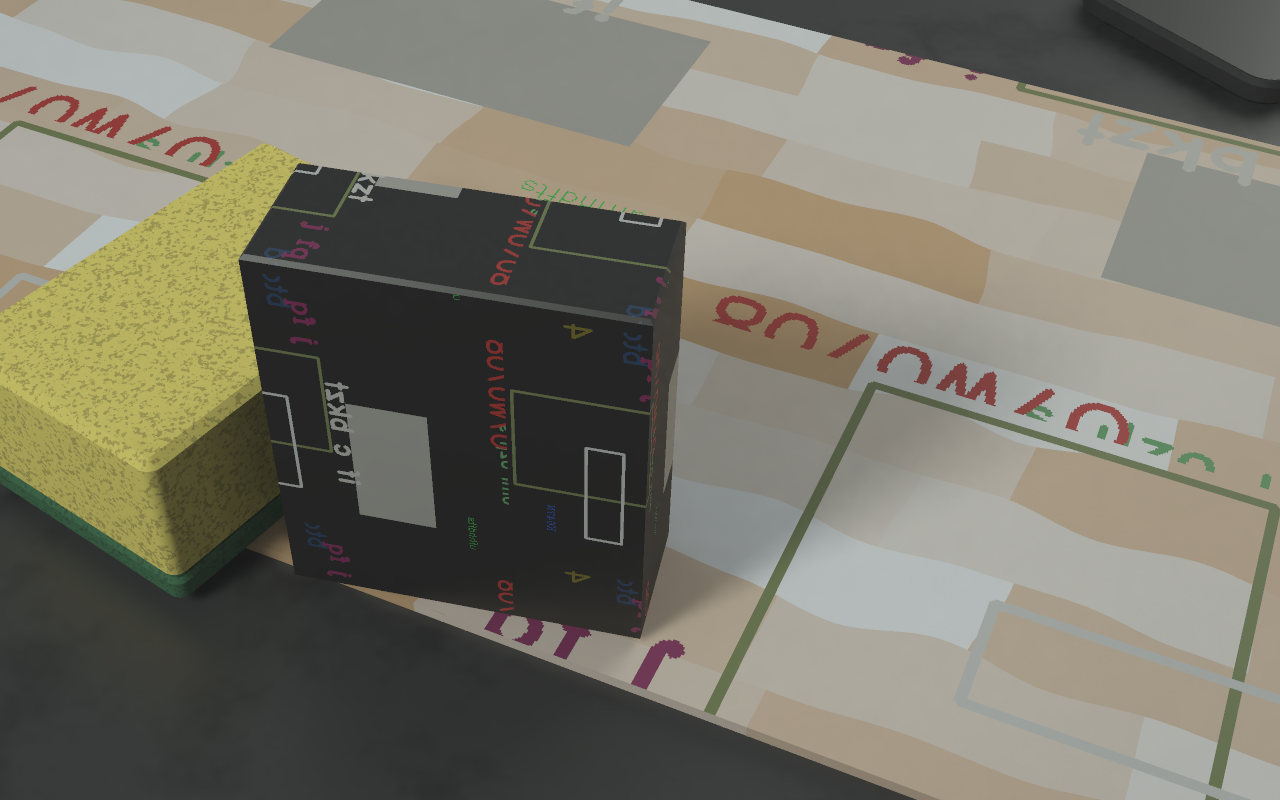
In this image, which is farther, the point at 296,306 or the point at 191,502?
the point at 191,502

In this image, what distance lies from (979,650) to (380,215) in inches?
5.83

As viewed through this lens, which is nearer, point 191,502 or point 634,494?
point 634,494

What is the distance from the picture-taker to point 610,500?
1.014 ft

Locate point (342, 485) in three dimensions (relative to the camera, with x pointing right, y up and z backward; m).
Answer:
(-0.058, -0.017, -0.323)

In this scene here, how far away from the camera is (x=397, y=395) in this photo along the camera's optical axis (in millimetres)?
302

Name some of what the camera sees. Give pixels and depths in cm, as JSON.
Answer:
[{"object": "box", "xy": [470, 392], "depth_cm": 29.8}]

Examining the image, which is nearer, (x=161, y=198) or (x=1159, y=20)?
(x=161, y=198)

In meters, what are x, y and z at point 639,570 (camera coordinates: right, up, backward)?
(0.000, -0.033, -0.321)

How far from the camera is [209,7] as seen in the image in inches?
20.00

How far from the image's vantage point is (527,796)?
31.2 cm

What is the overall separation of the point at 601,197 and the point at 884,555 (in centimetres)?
13.9

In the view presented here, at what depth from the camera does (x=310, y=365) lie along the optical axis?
11.88 inches

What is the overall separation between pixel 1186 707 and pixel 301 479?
7.08 inches

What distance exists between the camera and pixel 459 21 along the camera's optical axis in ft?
1.66

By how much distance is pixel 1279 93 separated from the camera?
485 millimetres

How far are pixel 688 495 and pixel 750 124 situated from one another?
14.5 centimetres

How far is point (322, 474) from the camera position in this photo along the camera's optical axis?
12.66 inches
